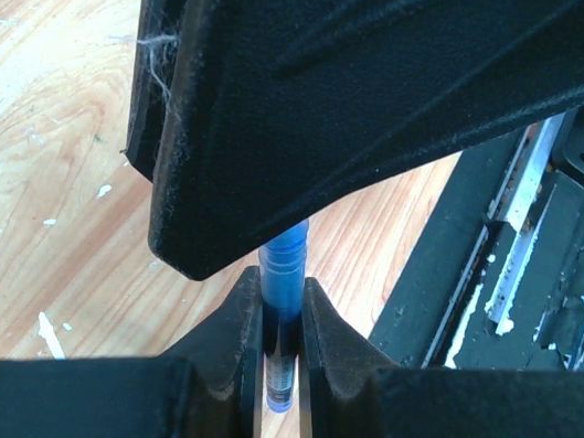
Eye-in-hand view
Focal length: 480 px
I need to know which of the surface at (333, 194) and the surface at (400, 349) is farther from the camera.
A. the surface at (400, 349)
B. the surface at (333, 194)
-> A. the surface at (400, 349)
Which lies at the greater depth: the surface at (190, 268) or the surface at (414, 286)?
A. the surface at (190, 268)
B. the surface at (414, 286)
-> B. the surface at (414, 286)
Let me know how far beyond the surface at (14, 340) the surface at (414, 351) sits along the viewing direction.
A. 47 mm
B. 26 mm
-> A. 47 mm
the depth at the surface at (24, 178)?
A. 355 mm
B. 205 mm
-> B. 205 mm
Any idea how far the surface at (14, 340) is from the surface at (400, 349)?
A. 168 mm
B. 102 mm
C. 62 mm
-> A. 168 mm
